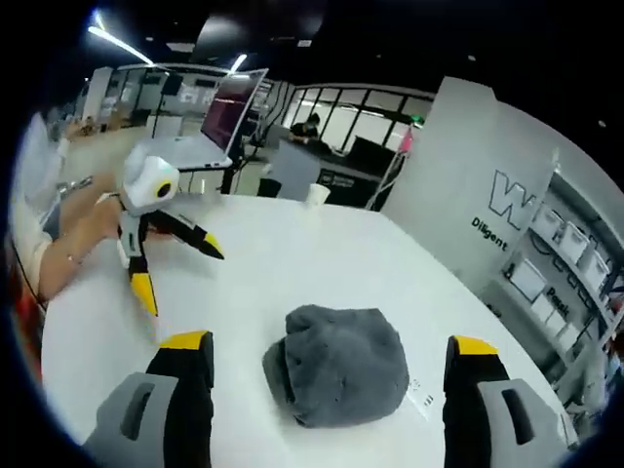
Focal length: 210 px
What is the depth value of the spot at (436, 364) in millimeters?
317
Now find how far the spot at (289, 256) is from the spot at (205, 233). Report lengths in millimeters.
204
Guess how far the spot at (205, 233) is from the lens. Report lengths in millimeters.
285
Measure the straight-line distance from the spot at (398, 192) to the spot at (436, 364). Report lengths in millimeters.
2506
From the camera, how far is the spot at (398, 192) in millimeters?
2528
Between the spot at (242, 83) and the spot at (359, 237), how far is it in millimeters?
599
